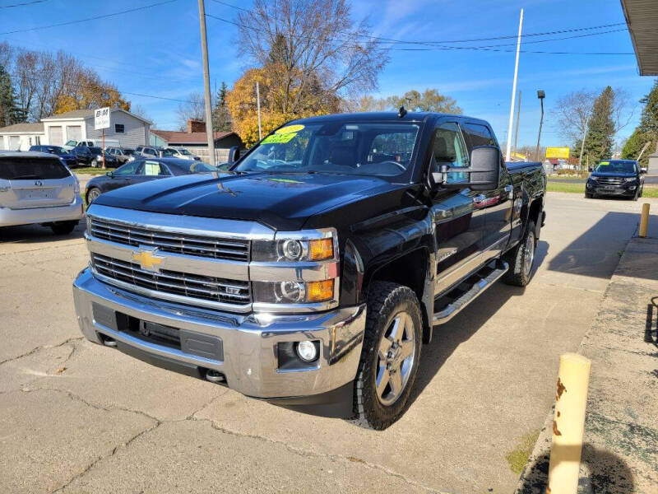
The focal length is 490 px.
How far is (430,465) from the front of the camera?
2.69 m

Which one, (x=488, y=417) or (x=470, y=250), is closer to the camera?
(x=488, y=417)

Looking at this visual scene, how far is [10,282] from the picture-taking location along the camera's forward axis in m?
6.21

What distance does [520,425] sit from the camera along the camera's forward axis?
3121mm

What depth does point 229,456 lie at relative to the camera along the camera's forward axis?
2744 millimetres

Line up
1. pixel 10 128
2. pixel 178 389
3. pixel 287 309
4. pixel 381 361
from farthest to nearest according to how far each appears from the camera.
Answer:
1. pixel 10 128
2. pixel 178 389
3. pixel 381 361
4. pixel 287 309

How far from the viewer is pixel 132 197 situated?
2998 mm

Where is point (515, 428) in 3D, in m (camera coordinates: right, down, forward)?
(1.18, 1.15, 3.08)

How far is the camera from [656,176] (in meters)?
27.1

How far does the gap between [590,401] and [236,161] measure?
3.42 meters

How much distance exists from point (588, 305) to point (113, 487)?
536 centimetres

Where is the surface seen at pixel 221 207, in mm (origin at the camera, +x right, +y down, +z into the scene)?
(-565, -205, 2566)

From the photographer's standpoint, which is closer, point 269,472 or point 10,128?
point 269,472

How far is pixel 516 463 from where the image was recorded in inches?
107

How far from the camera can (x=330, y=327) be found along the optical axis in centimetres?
236

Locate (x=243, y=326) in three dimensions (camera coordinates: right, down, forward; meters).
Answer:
(-0.41, 0.39, 2.37)

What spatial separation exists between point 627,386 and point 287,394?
8.12 feet

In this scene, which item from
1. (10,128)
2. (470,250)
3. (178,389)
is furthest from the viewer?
(10,128)

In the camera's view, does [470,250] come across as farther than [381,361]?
Yes

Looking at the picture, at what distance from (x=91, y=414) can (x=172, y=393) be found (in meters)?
0.52

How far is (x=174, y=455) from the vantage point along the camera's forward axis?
274 cm

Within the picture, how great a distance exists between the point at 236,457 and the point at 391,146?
2.39 meters

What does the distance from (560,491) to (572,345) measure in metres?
2.86
